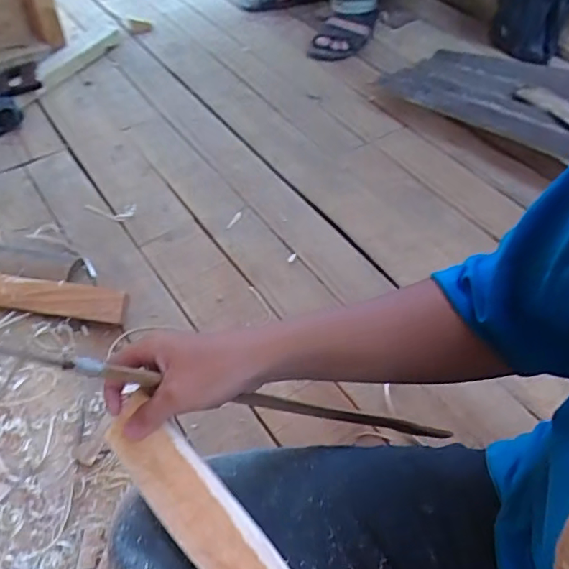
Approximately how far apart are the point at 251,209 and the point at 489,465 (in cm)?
57.6

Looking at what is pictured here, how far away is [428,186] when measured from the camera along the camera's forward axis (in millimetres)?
977

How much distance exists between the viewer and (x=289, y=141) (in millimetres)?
1051

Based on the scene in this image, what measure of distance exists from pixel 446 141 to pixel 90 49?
839mm

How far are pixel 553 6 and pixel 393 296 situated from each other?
1072 millimetres

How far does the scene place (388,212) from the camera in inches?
36.63

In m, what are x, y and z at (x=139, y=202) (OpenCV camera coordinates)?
(-0.260, -0.142, 0.935)

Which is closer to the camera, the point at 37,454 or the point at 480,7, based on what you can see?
the point at 37,454

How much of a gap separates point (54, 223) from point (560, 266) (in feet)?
2.678

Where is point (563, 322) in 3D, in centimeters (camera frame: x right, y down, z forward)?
(16.3, 2.4, 32.9)

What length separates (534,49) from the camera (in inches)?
48.64

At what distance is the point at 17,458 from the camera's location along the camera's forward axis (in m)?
0.617

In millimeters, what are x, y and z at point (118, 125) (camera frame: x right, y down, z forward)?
(-350, -327, 1115)

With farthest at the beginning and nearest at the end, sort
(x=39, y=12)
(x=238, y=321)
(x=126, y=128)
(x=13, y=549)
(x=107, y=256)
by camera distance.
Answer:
(x=39, y=12) > (x=126, y=128) > (x=107, y=256) > (x=238, y=321) > (x=13, y=549)

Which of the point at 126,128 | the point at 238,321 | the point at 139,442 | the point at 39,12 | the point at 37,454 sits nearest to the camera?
the point at 139,442

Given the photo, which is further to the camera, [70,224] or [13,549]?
[70,224]

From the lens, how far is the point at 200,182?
96.8cm

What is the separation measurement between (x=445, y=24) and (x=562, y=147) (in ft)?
1.903

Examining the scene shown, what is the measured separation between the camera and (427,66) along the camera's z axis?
1.201 m

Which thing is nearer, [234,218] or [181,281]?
[181,281]

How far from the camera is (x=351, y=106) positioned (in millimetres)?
1123

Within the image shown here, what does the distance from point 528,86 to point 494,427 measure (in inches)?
30.03

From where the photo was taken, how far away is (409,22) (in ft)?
4.568
